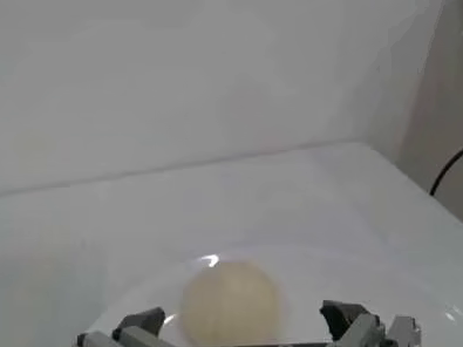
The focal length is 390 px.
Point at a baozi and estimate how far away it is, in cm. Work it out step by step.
Location: (232, 299)
Edge pixels: (179, 305), (280, 302)
Span in pixels = √((280 - 179)² + (305 - 302)²) = 101 px
Physical span ≈ 9.0 cm
Distance from the camera = focal length × physical span / span in pixels = 390 × 9.0 / 101 = 34.8 cm
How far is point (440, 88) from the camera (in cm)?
62.4
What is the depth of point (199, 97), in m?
0.557
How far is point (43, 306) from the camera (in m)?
0.369
